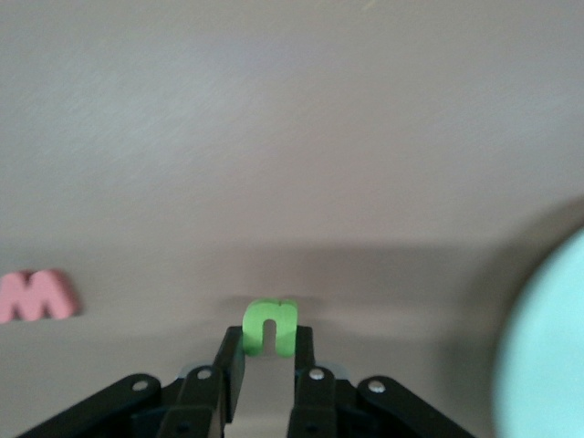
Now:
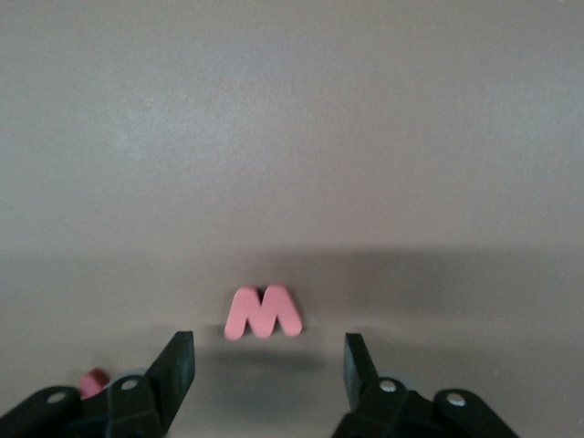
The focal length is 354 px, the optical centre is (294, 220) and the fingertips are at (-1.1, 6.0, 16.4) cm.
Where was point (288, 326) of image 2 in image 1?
[56, 311]
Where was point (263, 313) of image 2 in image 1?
[29, 297]
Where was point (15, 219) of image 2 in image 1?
out of view
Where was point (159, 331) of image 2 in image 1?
out of view
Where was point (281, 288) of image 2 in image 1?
[48, 273]
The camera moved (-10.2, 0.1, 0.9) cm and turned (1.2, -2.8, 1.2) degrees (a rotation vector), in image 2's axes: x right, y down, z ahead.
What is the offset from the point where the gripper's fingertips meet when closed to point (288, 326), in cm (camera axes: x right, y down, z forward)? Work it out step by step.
In image 1: (56, 311)
Lens distortion: small
Without the rotation = (56, 311) rotated by (-1.2, 2.8, -1.2) degrees = (81, 321)
Shift in x = 81 - 288 = -207 px
Pixels from centre = 81 - 294 = -213 px
Depth = (focal length * move right - pixels from centre * move ahead) / shift = (354 * (-10.2) - (-213) * 0.9) / (-207) = (-3610.8 - (-191.7)) / (-207) = -3419.1 / (-207) = 16.5 cm
Right of the camera = (x - centre x) * depth / focal length = (288 - 294) * 16.5 / 354 = -0.3 cm
Down from the camera = (y - centre y) * depth / focal length = (326 - 220) * 16.5 / 354 = 4.9 cm
Offset = (right, down, depth) - fingertips = (-0.3, 4.9, 16.5) - (-1.1, 6.0, 16.4) = (0.8, -1.1, 0.1) cm
Is that point where the fingertips would close? yes
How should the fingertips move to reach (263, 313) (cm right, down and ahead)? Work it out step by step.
In image 1: (29, 297)
Lens distortion: small
Without the rotation = (29, 297) rotated by (-1.2, 2.8, -1.2) degrees = (56, 307)
Shift in x = 56 - 263 = -207 px
Pixels from centre = 56 - 294 = -238 px
Depth = (focal length * move right - pixels from centre * move ahead) / shift = (354 * (-10.2) - (-238) * 0.9) / (-207) = (-3610.8 - (-214.2)) / (-207) = -3396.6 / (-207) = 16.4 cm
Right of the camera = (x - centre x) * depth / focal length = (263 - 294) * 16.4 / 354 = -1.4 cm
Down from the camera = (y - centre y) * depth / focal length = (313 - 220) * 16.4 / 354 = 4.3 cm
Offset = (right, down, depth) - fingertips = (-1.4, 4.3, 16.4) - (-1.1, 6.0, 16.4) = (-0.3, -1.7, 0.0) cm
Is that point where the fingertips would close? maybe
